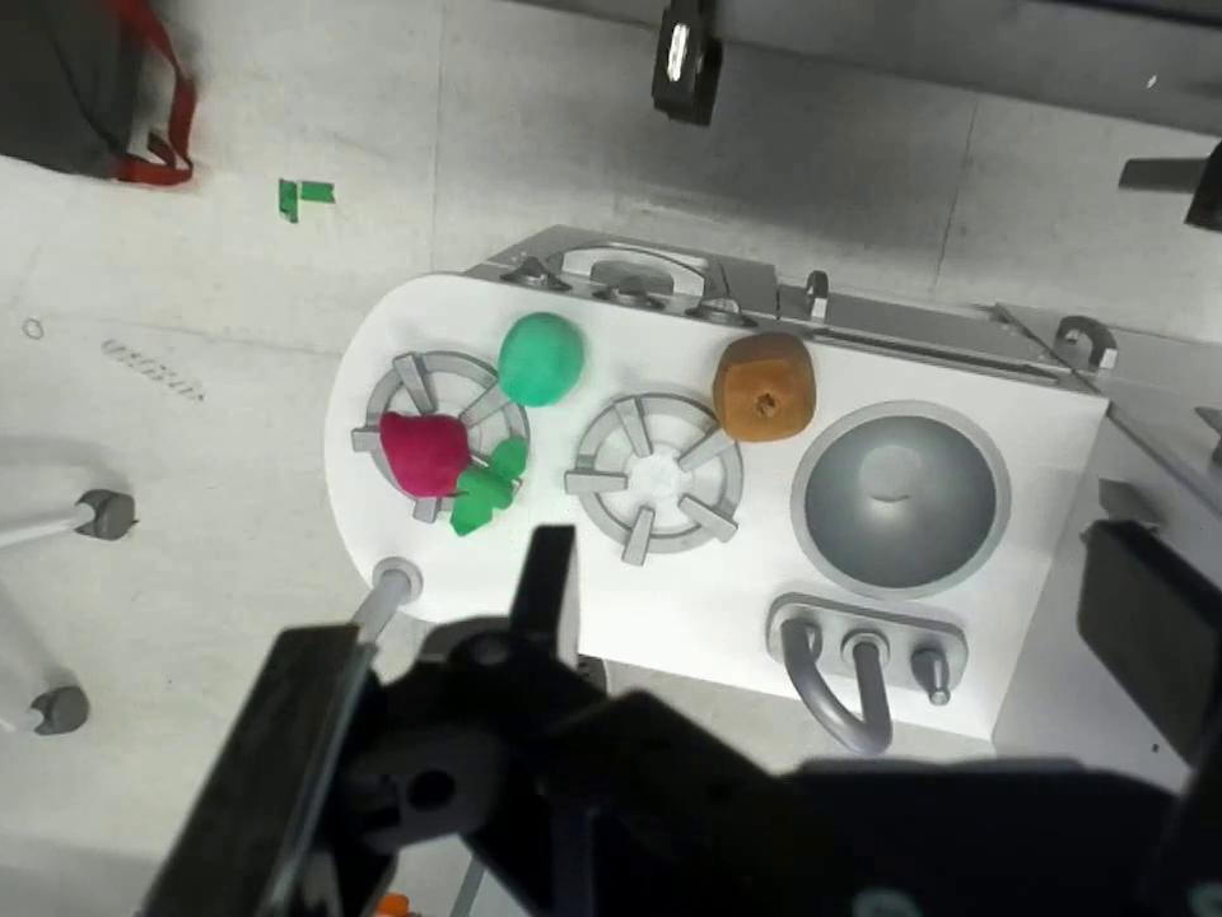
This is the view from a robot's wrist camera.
<question>How broad is the brown toy fruit in centimetres?</question>
<answer>7.6 centimetres</answer>
<question>Please report the distance between the lens and the brown toy fruit. (Unit: centimetres)</question>
<answer>64.6 centimetres</answer>
<question>Could you estimate how far the sink is from the camera in centimetres?</question>
<answer>73.5 centimetres</answer>
